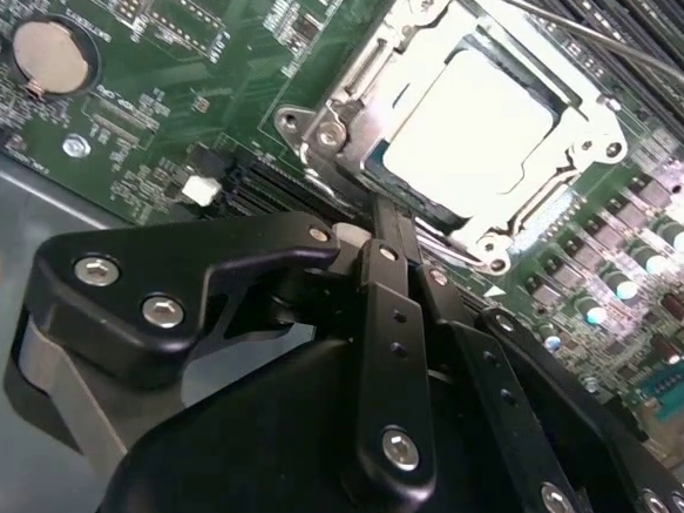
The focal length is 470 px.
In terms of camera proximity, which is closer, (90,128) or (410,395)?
(410,395)

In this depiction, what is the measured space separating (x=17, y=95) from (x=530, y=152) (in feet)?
0.542

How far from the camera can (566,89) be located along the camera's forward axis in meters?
0.147

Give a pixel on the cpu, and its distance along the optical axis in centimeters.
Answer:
(474, 126), 14.4 centimeters

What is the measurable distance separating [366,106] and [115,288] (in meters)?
0.097

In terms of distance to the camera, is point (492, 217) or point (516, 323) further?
point (492, 217)

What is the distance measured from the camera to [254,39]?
0.138 meters

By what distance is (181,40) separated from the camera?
0.138 metres

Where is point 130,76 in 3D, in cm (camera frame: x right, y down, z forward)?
(-6.6, -5.6, 14.3)

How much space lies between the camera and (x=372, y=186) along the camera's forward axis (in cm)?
15.9

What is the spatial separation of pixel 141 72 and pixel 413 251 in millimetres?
100

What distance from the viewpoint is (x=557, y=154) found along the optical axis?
5.94 inches

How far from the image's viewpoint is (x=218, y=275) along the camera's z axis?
0.286 ft

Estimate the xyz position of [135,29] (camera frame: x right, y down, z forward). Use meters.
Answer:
(-0.061, -0.067, 0.136)

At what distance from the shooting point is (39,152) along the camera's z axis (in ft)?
0.505

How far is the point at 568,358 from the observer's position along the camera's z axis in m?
0.208

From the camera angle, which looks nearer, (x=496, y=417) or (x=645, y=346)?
(x=496, y=417)

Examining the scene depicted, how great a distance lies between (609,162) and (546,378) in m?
0.095
